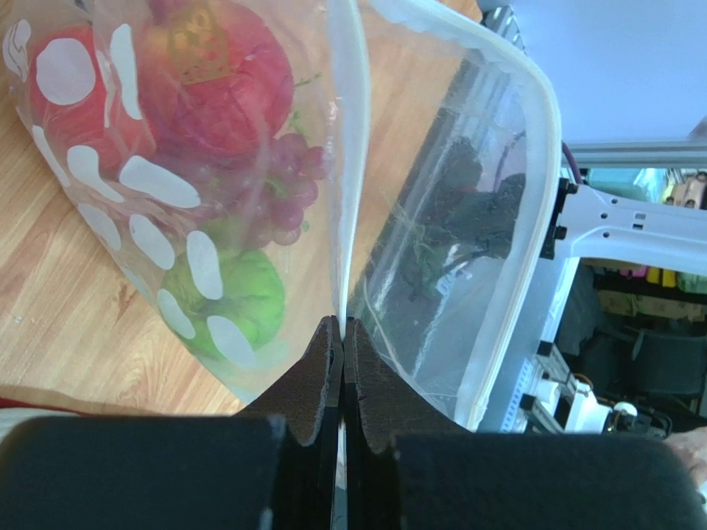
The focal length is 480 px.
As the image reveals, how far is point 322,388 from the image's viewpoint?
0.299ft

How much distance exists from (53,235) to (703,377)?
3869 millimetres

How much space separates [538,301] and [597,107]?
1.145ft

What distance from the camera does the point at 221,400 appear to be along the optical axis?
1.252 ft

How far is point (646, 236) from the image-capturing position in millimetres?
430

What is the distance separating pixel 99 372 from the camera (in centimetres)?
30.4

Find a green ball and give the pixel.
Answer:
(238,300)

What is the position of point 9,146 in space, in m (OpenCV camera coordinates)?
(-0.185, -0.064, 0.252)

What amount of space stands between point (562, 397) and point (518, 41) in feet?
2.489

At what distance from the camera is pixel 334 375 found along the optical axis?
10.0 cm

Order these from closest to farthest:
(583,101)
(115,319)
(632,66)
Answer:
1. (115,319)
2. (632,66)
3. (583,101)

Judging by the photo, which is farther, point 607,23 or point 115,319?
point 607,23

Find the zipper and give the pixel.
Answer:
(538,199)

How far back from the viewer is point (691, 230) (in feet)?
1.370

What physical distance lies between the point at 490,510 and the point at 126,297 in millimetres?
323

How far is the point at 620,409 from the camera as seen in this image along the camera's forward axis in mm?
1070

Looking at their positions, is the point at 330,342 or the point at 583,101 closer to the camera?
the point at 330,342

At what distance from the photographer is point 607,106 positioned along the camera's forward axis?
74.7 cm

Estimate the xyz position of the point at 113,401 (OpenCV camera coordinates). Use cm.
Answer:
(-16.1, 9.1, 31.3)
